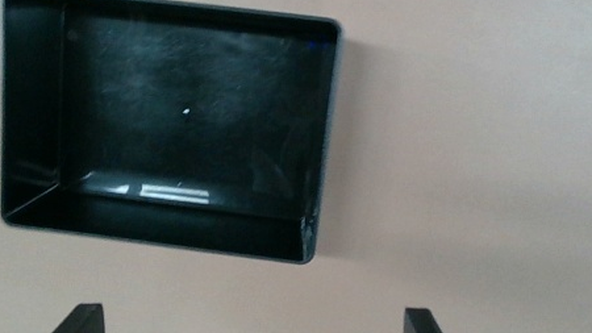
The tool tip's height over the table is 428 mm.
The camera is 579 mm above the table.
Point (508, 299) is 0 mm above the table.
